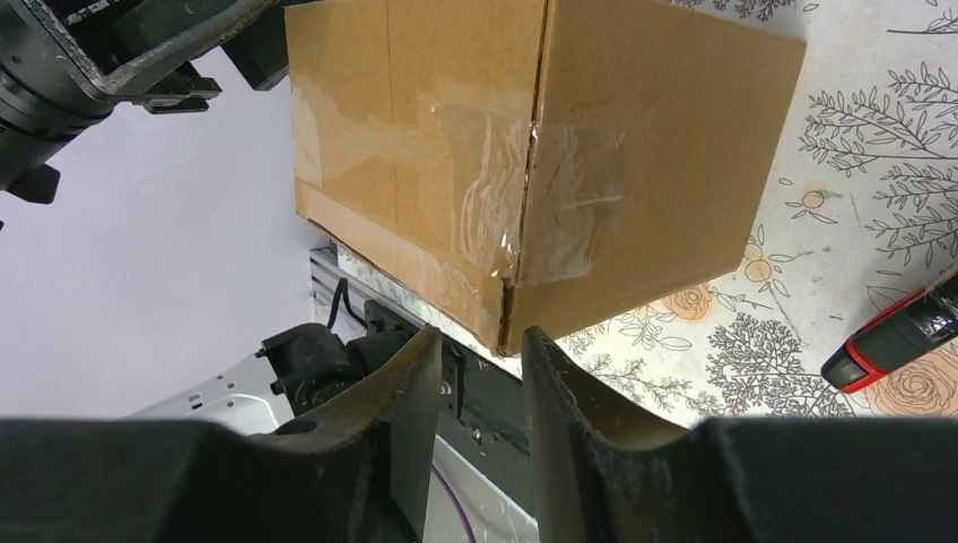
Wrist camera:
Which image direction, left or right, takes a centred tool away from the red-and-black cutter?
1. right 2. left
2
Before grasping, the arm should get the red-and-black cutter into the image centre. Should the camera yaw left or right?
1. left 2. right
2
